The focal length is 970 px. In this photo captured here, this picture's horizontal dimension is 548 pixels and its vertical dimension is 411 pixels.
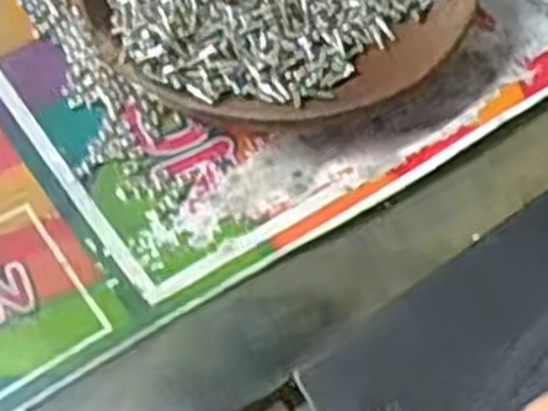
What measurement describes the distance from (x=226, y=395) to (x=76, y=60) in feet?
0.381

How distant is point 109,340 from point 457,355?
0.275 ft

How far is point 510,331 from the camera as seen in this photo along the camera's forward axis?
0.234m

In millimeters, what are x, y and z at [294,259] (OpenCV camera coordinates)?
(5, 14, 253)

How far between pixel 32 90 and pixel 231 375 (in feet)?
0.356

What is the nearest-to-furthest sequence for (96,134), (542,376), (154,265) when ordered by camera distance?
(542,376)
(154,265)
(96,134)

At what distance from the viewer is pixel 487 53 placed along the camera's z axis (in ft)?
0.942

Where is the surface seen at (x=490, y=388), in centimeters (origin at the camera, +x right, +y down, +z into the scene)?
(5.1, 4.3, 22.5)

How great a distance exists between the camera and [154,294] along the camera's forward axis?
9.72 inches

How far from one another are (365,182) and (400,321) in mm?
44

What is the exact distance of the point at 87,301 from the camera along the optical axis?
0.249 metres

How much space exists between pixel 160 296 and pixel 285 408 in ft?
0.140

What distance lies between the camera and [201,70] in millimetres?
271

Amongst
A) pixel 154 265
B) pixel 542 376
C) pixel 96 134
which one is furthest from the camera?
pixel 96 134

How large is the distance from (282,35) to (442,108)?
50 millimetres

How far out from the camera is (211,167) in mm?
271

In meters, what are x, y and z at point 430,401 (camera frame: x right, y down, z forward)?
(0.036, 0.045, 0.224)

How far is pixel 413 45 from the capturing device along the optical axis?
278 millimetres

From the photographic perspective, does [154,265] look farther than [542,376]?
Yes

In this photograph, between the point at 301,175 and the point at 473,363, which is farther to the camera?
the point at 301,175

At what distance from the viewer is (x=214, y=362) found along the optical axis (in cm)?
23.6

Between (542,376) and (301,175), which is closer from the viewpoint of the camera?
(542,376)

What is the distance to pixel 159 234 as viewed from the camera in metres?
0.259
